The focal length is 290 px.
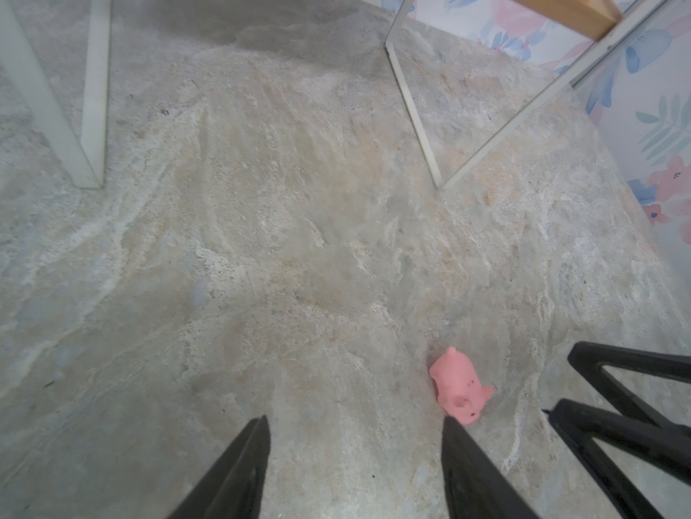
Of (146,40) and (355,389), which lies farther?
(146,40)

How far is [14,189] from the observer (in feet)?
0.548

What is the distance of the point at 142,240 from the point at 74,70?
0.128 metres

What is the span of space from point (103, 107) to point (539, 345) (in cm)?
39.6

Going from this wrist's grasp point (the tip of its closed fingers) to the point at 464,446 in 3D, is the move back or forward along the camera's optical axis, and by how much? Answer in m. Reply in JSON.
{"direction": "back", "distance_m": 0.018}

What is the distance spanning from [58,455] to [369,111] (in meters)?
0.325

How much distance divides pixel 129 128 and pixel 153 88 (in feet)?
0.135

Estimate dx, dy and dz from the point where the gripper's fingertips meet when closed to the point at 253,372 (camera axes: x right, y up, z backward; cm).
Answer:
(-5.8, -1.2, -8.0)

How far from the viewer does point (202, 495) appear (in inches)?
2.51

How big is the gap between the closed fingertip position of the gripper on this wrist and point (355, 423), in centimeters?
10.1

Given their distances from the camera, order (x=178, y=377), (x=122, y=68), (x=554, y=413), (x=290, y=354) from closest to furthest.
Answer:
(x=554, y=413) → (x=178, y=377) → (x=290, y=354) → (x=122, y=68)

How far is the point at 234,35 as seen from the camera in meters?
0.275

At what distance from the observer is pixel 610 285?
35.7 centimetres

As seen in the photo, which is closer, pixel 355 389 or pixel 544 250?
pixel 355 389

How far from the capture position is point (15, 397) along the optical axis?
13.6cm

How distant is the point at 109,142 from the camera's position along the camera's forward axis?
19.6 cm

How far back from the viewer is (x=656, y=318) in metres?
0.369

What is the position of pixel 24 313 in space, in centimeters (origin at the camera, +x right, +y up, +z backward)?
(-15.9, -2.5, -14.8)

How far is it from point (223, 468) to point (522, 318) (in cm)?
28.8

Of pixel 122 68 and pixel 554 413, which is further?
pixel 122 68

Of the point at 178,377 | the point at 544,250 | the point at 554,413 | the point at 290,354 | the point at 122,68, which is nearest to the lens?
the point at 554,413

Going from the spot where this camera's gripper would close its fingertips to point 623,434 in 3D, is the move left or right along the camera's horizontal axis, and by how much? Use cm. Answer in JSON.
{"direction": "right", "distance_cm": 10.8}

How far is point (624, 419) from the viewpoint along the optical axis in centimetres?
11.4

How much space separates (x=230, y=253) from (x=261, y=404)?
91 millimetres

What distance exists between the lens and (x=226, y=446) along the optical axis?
156mm

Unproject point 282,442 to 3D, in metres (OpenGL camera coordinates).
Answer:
(-0.036, -0.098, -0.166)

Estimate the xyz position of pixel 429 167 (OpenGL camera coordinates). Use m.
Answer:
(0.090, 0.092, -0.307)
